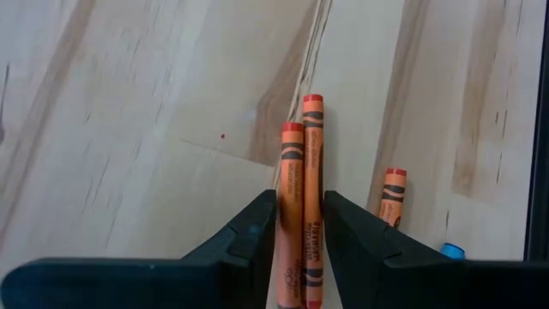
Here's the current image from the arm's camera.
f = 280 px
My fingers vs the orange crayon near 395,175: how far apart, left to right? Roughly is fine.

Right 4 cm.

